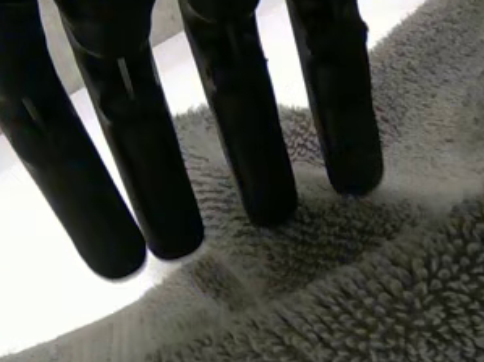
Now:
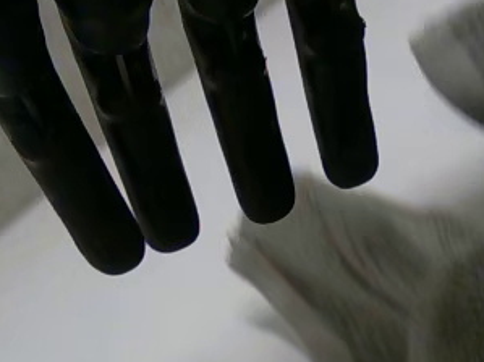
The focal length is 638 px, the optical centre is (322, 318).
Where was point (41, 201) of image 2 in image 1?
out of view
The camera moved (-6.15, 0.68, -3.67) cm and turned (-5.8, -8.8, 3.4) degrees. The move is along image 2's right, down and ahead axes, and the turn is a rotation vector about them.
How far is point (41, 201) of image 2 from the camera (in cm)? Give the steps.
Match in image 1: out of view, so can't triangulate
Estimated depth: about 64.7 cm
